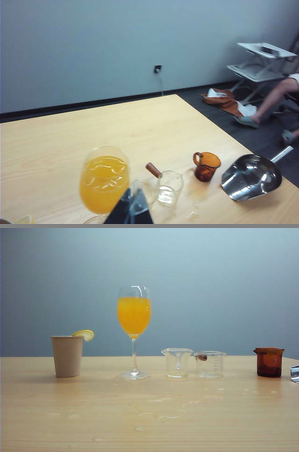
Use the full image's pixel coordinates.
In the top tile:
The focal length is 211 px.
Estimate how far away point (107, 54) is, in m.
1.98
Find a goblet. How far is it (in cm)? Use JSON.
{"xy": [103, 184], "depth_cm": 29.7}
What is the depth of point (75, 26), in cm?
166.7
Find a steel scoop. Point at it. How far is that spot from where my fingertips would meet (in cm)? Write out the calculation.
Where the fingertips would meet: at (132, 197), depth ≈ 9.5 cm
Steel scoop: at (250, 176), depth ≈ 60.2 cm
Ahead = object depth - fingertip depth = 60.2 - 9.5 = 50.7 cm
Right of the fingertips ≈ 28.2 cm
Down from the fingertips ≈ 14.3 cm
Total distance = sqrt(ahead^2 + right^2 + down^2) = sqrt(50.7^2 + 28.2^2 + 14.3^2) = 59.8 cm
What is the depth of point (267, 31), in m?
3.05
